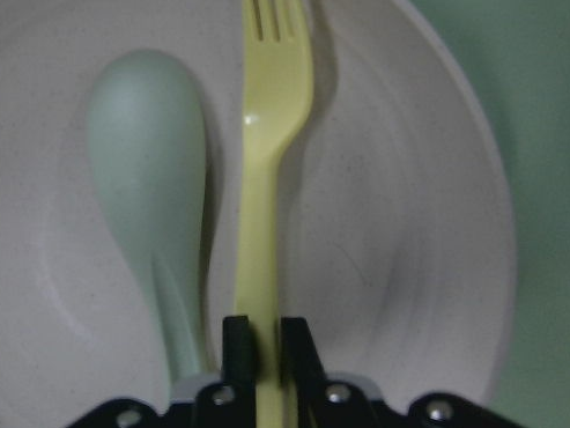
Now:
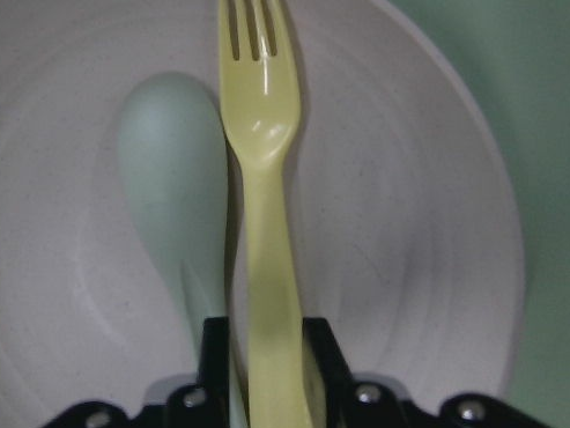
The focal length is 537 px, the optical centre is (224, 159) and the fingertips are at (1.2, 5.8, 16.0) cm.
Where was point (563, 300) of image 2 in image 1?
[552, 310]
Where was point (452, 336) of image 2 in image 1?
[434, 343]
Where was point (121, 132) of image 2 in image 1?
[93, 111]
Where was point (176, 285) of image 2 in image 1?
[146, 277]
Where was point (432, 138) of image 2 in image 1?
[428, 134]
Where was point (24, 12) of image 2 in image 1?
out of view
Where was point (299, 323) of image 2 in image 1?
[277, 323]
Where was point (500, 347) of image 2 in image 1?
[483, 357]
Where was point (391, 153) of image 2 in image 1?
[382, 148]
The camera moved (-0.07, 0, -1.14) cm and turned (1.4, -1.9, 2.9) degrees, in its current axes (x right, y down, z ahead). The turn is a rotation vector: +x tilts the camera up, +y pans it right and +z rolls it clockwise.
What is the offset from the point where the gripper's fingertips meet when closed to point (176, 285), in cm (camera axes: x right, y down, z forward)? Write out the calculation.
Same point in image 1: (146, 277)
Lens distortion: small
Corrected for the turn = (146, 277) rotated by (-1.4, 1.9, -2.9) degrees = (170, 294)
Parallax in y = 294 - 285 = 9 px, too small to triangulate
Depth ≈ 17.2 cm
Right of the camera = (x - centre x) · depth / focal length = (176 - 224) · 17.2 / 537 = -1.5 cm
Down from the camera = (y - centre y) · depth / focal length = (285 - 159) · 17.2 / 537 = 4.0 cm
Offset = (right, down, depth) - fingertips = (-1.5, 4.0, 17.2) - (1.2, 5.8, 16.0) = (-2.7, -1.8, 1.2) cm
Between the fingers? maybe
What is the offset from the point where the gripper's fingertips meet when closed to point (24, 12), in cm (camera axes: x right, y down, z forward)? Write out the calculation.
Same point in image 1: out of view, so can't triangulate
Depth ≈ 16.5 cm
Right of the camera = (x - centre x) · depth / focal length = (24 - 224) · 16.5 / 537 = -6.1 cm
Down from the camera = (y - centre y) · depth / focal length = (12 - 159) · 16.5 / 537 = -4.5 cm
Offset = (right, down, depth) - fingertips = (-6.1, -4.5, 16.5) - (1.2, 5.8, 16.0) = (-7.3, -10.3, 0.5) cm
Between the fingers? no
